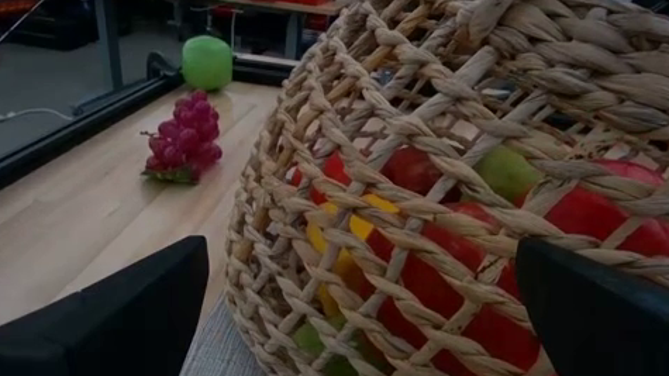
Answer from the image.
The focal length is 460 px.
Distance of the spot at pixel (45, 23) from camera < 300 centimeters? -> no
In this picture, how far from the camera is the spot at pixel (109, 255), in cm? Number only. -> 33.5
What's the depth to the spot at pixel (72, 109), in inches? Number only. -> 105.6
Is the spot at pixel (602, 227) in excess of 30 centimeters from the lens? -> no
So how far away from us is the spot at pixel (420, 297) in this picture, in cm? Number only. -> 15.8
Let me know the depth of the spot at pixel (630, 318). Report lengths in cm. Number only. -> 7.4
